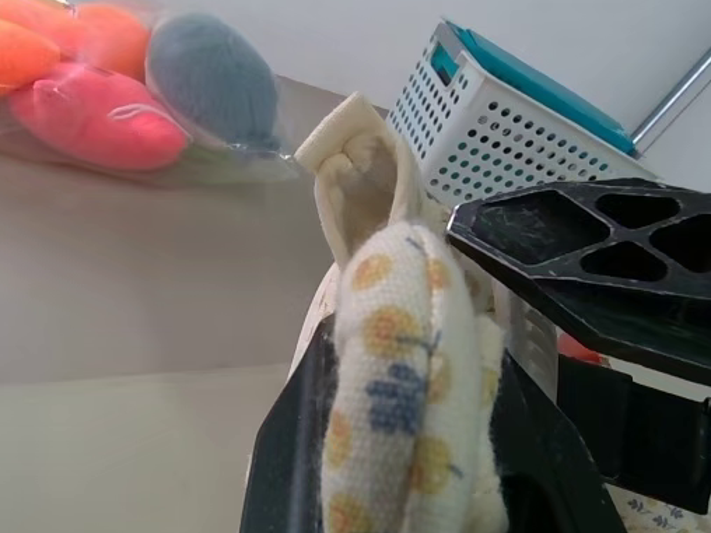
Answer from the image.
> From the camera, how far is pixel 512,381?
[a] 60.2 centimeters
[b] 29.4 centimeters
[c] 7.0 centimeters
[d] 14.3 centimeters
[c] 7.0 centimeters
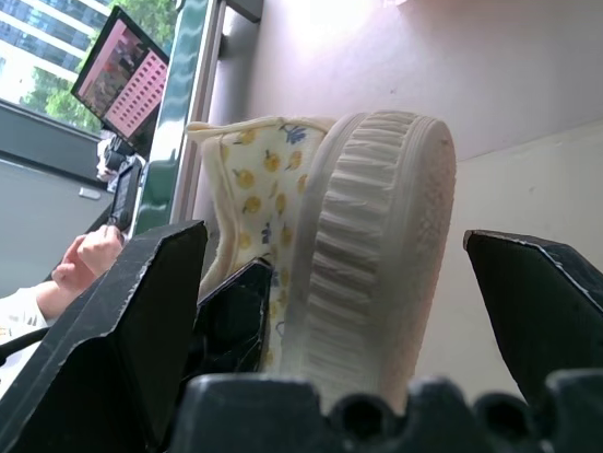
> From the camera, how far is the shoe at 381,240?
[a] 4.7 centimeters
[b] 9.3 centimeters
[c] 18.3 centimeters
[b] 9.3 centimeters
